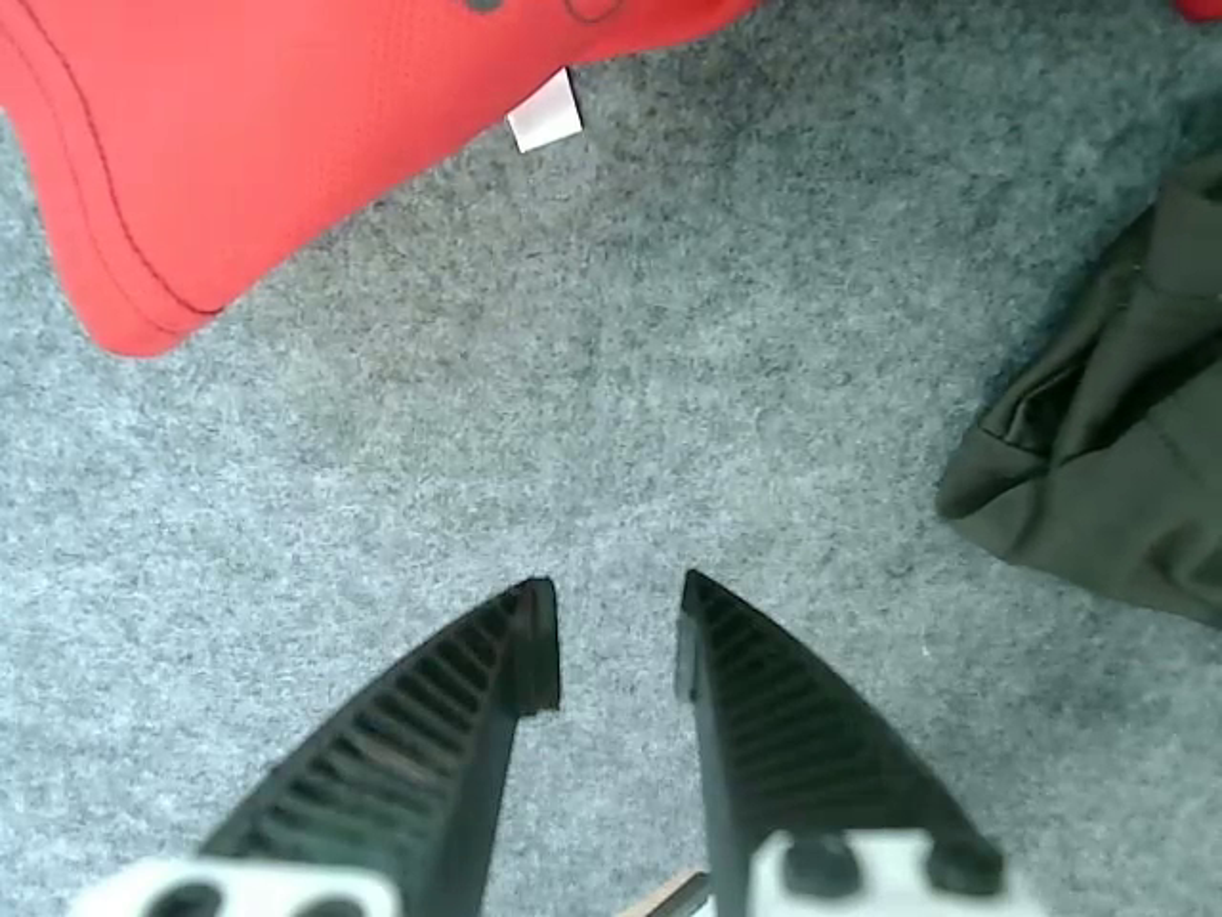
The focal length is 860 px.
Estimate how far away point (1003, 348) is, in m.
0.20
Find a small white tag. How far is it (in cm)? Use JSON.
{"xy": [543, 111], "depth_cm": 17.7}
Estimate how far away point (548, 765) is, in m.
0.24
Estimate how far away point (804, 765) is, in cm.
8.8
